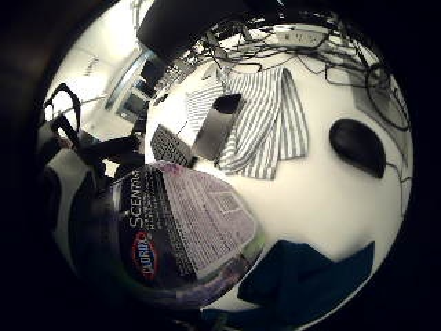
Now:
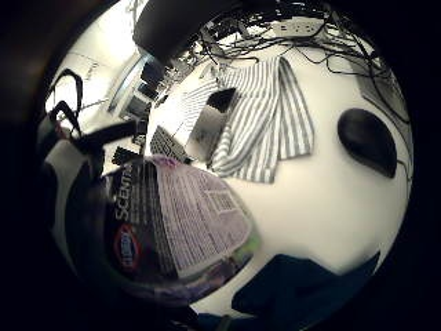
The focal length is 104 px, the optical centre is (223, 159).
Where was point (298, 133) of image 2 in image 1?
[296, 137]
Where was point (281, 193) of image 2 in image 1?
[281, 189]
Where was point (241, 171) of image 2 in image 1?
[246, 169]
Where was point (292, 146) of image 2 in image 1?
[291, 149]
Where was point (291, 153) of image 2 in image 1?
[289, 155]
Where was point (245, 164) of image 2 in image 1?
[250, 163]
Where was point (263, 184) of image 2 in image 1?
[266, 180]
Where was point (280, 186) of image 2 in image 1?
[280, 183]
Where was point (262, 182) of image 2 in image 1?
[264, 179]
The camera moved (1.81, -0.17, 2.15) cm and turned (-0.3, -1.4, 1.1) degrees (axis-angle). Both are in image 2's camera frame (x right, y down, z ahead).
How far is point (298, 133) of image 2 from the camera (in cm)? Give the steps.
Match in image 1: (296, 137)
Lens distortion: too large to triangulate
Estimated depth ≈ 12.8 cm
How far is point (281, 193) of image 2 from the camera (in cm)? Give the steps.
Match in image 1: (281, 189)
Lens distortion: too large to triangulate
Estimated depth ≈ 12.7 cm
